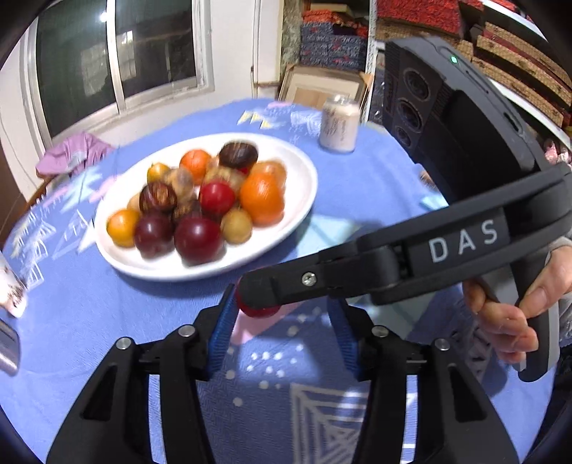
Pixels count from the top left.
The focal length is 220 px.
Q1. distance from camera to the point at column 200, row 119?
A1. 18.5 inches

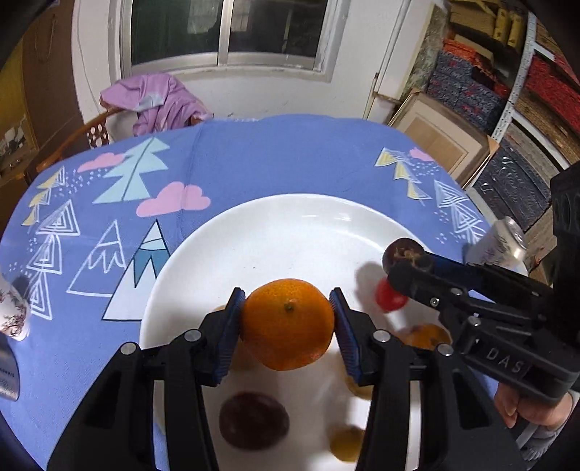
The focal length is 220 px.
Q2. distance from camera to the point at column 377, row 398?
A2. 1.9 inches

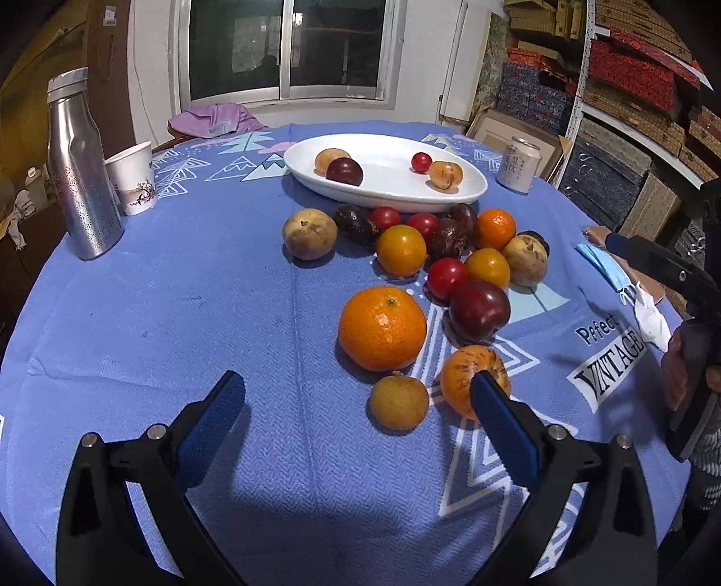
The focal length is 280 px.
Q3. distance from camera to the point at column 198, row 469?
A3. 2.4 inches

